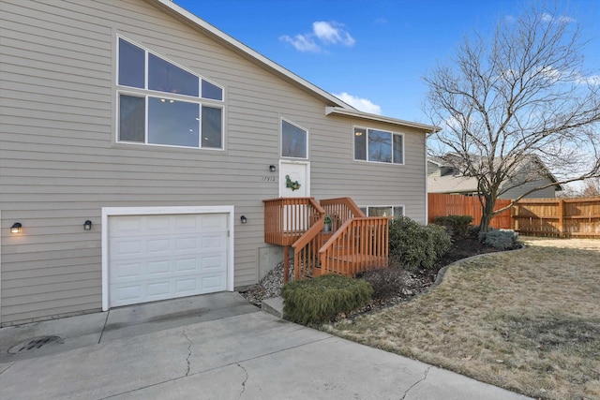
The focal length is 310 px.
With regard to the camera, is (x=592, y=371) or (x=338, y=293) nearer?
(x=592, y=371)

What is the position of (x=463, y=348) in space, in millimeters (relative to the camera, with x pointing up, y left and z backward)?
(-1742, -1923, -3633)

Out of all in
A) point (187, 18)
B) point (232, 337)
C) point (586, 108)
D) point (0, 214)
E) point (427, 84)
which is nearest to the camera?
point (232, 337)

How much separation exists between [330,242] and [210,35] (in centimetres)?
534

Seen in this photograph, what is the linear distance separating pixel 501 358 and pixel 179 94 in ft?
23.2

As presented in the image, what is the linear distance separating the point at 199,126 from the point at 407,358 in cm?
593

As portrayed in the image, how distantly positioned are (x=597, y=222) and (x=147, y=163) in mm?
17060

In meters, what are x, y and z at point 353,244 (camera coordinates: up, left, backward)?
(-0.87, -1.06, -6.07)

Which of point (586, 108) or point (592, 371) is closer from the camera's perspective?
point (592, 371)

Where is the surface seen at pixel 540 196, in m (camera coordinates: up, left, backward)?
(0.25, -15.84, -20.36)

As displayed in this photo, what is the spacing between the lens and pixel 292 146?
8141 mm

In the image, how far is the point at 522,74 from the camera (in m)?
9.76

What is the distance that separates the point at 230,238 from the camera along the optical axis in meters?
7.19

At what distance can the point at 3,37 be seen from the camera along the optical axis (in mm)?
5328

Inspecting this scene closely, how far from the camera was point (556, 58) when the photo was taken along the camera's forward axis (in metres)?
9.38

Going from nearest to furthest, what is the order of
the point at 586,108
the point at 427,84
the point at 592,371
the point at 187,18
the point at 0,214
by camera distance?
the point at 592,371 < the point at 0,214 < the point at 187,18 < the point at 586,108 < the point at 427,84

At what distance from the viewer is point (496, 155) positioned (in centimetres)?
1035

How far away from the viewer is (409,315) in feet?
15.5

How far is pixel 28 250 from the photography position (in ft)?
17.8

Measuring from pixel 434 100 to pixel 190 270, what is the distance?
9643 millimetres

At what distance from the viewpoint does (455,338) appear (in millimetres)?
3879

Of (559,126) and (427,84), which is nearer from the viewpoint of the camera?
(559,126)

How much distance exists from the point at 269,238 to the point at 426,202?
609 centimetres
